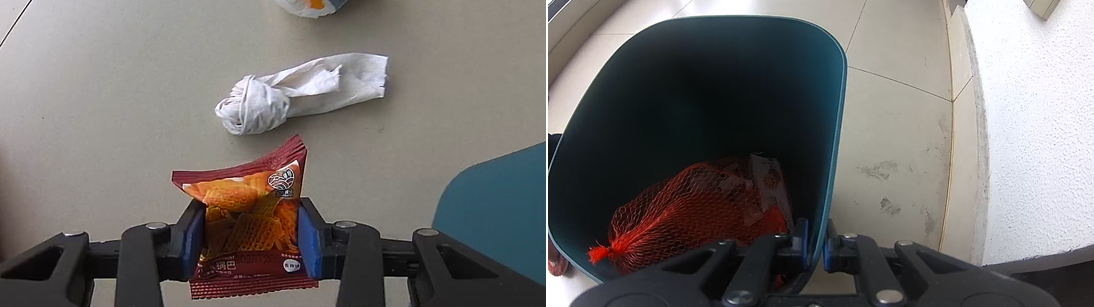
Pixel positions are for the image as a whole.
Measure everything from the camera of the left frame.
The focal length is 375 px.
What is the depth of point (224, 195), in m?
0.129
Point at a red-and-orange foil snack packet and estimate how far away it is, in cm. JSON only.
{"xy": [250, 226], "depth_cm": 13.1}
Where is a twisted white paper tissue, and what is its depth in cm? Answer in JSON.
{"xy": [293, 95], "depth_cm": 30.4}
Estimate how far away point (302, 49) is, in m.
0.338
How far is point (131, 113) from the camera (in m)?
0.308
